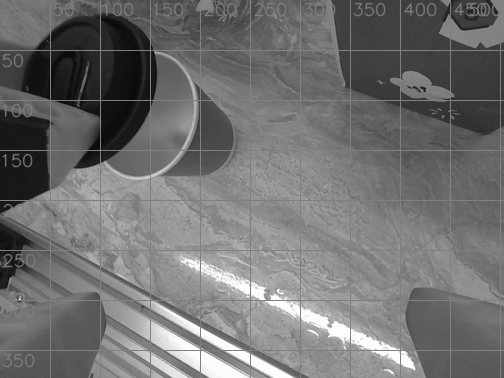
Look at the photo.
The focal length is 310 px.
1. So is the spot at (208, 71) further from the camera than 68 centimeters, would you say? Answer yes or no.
no
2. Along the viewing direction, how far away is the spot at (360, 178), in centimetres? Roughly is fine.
The depth is 24 centimeters.
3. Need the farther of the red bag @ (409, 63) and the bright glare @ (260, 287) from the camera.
The bright glare lies farther out.
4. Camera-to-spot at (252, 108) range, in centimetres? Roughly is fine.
The depth is 28 centimeters.
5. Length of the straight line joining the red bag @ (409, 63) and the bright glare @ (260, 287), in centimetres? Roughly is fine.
The distance is about 20 centimeters.
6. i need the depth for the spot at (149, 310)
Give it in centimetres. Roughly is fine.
It's roughly 30 centimeters from the lens.
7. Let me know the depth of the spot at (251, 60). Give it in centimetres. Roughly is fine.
The depth is 28 centimeters.
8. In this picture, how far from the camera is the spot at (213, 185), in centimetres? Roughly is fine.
Close to 29 centimeters.
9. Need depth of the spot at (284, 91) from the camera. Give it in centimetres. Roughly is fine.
The spot at (284, 91) sits about 27 centimeters away.
